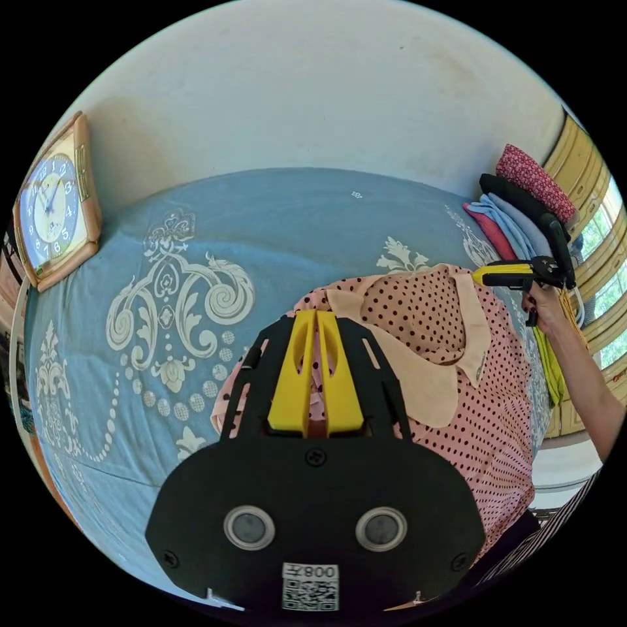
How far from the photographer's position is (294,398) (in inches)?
2.78

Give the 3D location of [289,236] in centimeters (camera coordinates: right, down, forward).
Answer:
(-4.1, -12.1, 25.2)

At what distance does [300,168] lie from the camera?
343 millimetres

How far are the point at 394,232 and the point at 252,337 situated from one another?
0.987 ft

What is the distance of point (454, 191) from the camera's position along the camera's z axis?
19.94 inches

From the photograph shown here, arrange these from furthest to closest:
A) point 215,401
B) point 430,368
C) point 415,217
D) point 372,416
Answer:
point 415,217
point 430,368
point 215,401
point 372,416

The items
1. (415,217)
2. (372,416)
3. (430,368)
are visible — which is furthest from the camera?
(415,217)

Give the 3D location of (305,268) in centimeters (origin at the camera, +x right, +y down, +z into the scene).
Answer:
(-1.5, -6.8, 23.7)

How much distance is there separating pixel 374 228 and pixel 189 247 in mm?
303

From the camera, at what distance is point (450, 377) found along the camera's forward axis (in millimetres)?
194

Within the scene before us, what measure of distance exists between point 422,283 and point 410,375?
156mm

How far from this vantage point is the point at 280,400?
70 millimetres

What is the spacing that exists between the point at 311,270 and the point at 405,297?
0.448 ft

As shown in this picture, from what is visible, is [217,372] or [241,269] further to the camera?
[241,269]

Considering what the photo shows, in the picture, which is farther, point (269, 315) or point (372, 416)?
point (269, 315)

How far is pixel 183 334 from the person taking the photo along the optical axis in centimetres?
17.8

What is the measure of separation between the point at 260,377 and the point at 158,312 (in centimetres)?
20.3

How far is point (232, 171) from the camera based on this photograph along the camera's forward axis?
12.07 inches

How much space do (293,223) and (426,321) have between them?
0.816 feet

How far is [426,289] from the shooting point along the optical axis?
0.260 meters

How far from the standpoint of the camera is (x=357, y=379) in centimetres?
7.8

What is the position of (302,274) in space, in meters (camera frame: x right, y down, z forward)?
(-0.019, -0.058, 0.232)

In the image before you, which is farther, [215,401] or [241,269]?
[241,269]
